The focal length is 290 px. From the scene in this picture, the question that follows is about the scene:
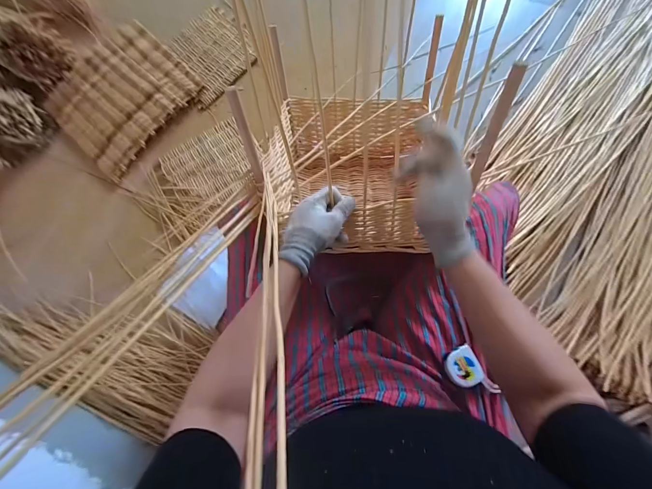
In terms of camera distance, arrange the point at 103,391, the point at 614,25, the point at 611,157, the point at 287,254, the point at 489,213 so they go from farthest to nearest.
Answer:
the point at 614,25 → the point at 611,157 → the point at 103,391 → the point at 489,213 → the point at 287,254

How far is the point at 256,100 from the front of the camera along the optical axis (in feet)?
3.484

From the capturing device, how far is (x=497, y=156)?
2.928 feet

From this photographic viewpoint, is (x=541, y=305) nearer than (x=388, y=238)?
No

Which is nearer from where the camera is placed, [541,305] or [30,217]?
[541,305]

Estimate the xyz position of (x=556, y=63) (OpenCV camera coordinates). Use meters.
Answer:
(0.745, -0.586, 0.934)

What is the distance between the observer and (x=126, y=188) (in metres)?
0.981

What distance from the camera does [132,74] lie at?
1004 millimetres

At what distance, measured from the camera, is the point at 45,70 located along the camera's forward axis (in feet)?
3.248

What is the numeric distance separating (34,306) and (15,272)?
125 mm

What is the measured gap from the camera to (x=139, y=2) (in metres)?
1.213

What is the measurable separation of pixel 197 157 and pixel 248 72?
35.9 cm

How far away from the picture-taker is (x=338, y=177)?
0.707 m

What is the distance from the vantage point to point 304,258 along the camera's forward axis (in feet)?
1.308

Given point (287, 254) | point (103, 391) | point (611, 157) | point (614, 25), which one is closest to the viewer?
point (287, 254)

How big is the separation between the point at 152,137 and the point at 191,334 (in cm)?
66.7

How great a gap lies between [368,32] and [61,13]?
1.248 meters

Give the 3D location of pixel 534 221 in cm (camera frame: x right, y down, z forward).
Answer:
(59.8, -6.6, 82.9)

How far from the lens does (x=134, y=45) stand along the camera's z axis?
40.44 inches

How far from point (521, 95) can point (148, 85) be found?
49.01 inches

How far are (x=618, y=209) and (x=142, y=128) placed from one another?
145.5cm

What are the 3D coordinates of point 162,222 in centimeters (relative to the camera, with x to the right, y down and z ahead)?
(-54.1, -7.1, 95.7)

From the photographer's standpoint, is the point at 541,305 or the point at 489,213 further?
the point at 541,305
